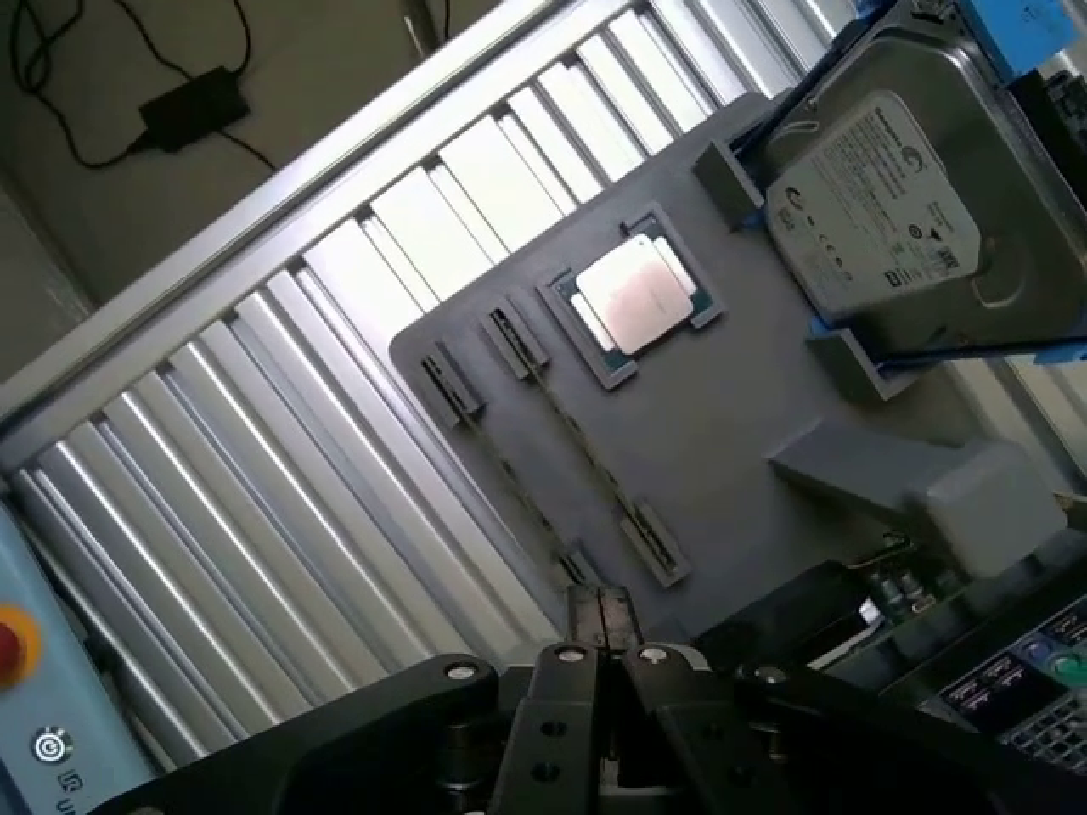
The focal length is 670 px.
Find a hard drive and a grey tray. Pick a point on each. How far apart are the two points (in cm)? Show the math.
Hard drive: at (901, 189), depth ≈ 19.8 cm
Grey tray: at (748, 406), depth ≈ 30.3 cm
Offset in the image plane ≈ 6.5 cm
Depth offset = 30.3 - 19.8 = 10.5 cm
Total distance = √(offset in the image plane² + depth offset²) = √(6.5² + 10.5²) = 12.3 cm
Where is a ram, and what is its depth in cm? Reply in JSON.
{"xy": [580, 445], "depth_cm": 30.5}
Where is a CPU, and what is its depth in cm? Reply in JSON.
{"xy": [639, 297], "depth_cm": 28.8}
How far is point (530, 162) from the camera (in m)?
0.310
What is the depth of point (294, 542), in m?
0.323
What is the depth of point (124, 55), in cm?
116.3
